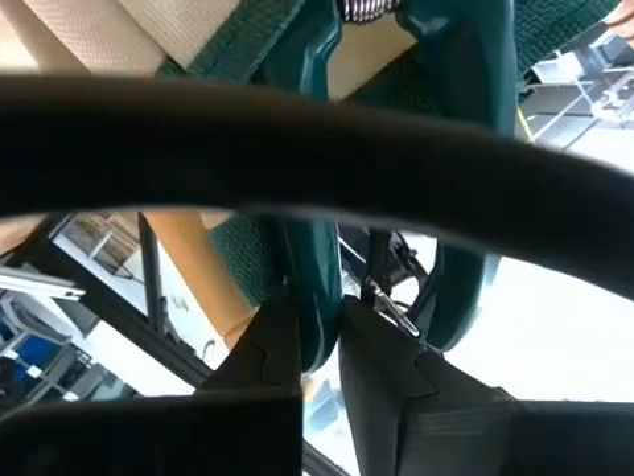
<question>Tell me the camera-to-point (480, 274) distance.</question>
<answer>approx. 3.8 inches</answer>
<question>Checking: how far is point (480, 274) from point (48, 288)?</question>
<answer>approx. 24.4 inches</answer>
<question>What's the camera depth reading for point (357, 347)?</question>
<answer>approx. 3.6 inches</answer>
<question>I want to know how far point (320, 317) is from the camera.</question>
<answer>approx. 3.8 inches</answer>
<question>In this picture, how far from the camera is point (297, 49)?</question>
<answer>approx. 3.2 inches</answer>
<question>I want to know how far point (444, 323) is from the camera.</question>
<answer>approx. 4.0 inches</answer>
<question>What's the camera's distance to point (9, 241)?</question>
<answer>approx. 20.1 inches</answer>
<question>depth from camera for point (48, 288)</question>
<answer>approx. 22.1 inches</answer>
